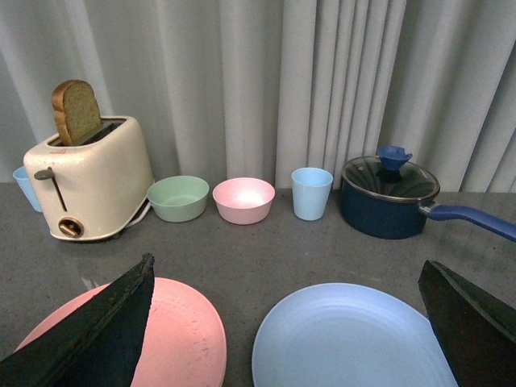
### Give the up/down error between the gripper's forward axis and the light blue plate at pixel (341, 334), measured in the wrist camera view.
Down: 27.2 cm

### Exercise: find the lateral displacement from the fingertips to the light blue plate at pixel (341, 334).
Right: 9.3 cm

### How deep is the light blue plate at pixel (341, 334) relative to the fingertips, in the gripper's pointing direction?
17.9 cm

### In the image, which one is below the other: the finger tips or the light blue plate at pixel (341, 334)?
The light blue plate at pixel (341, 334)

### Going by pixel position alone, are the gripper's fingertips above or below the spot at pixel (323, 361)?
Above

